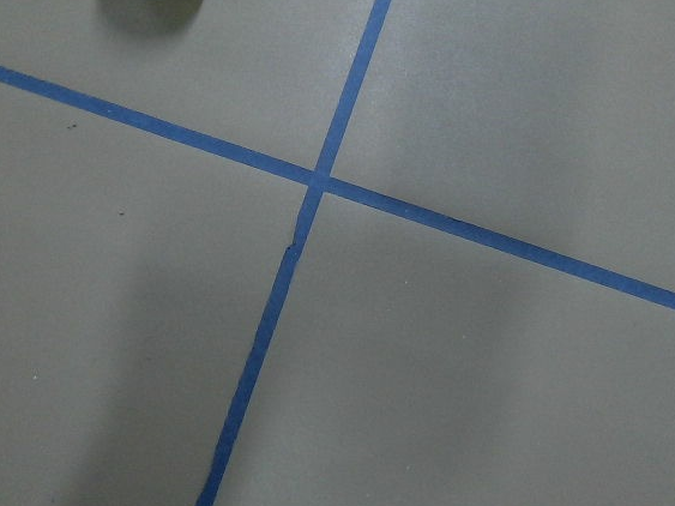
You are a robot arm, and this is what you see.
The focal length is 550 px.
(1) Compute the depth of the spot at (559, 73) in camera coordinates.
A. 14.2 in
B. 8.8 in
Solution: A
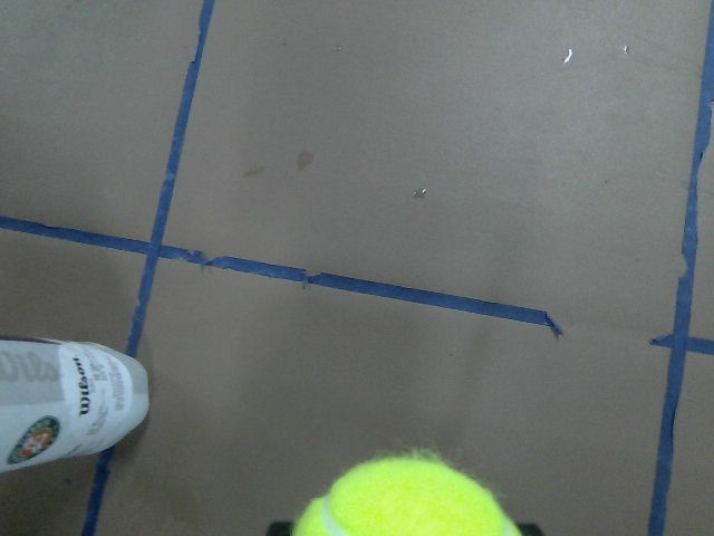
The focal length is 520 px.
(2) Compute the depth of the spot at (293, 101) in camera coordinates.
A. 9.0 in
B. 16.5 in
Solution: B
